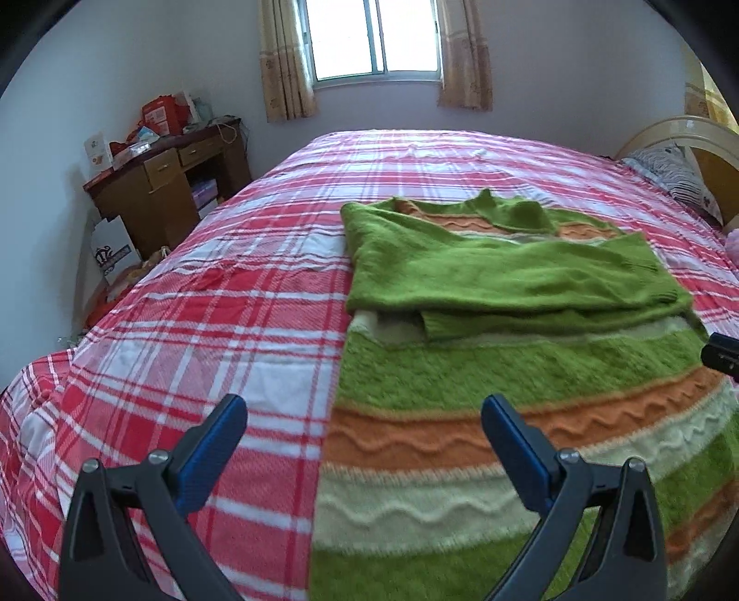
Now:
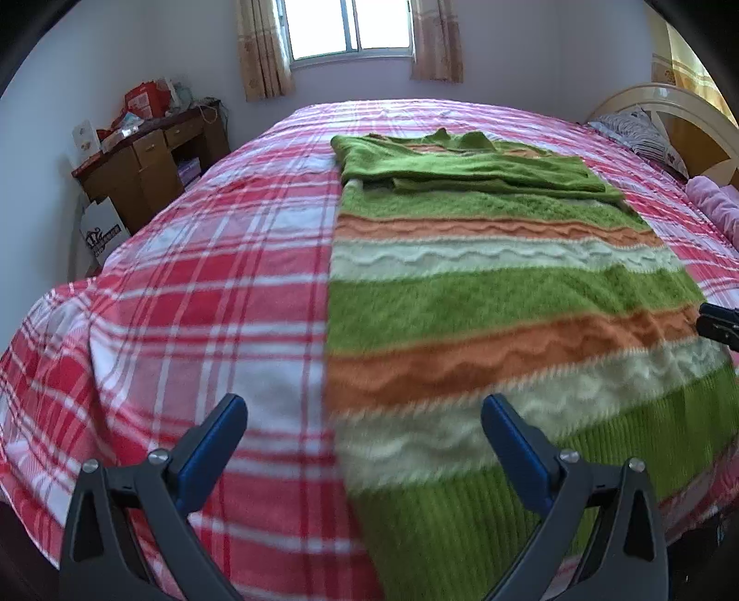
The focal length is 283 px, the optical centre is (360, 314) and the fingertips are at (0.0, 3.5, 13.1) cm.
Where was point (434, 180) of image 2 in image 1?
[484, 317]
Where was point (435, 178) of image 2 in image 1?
[485, 312]
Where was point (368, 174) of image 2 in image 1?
[387, 302]
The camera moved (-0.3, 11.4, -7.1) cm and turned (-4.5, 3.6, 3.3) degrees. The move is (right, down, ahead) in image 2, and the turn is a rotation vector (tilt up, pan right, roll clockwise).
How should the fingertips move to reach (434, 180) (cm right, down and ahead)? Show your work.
Same point in image 1: (484, 317)
Lens distortion: too large to triangulate
Estimated depth: about 24.5 cm
Right of the camera: about 7.1 cm
Down from the camera: about -12.9 cm
From the fingertips = (right, down, depth) - fingertips = (7.1, -12.9, 24.5) - (0.0, 3.5, 13.1) = (7.1, -16.4, 11.4) cm
Between the fingers? no
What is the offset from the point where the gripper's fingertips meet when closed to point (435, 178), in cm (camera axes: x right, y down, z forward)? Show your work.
Same point in image 1: (485, 312)
Lens distortion: too large to triangulate
Estimated depth: about 25.1 cm
Right of the camera: about 7.4 cm
Down from the camera: about -13.6 cm
From the fingertips = (right, down, depth) - fingertips = (7.4, -13.6, 25.1) - (0.0, 3.5, 13.1) = (7.4, -17.1, 12.0) cm
Between the fingers? no
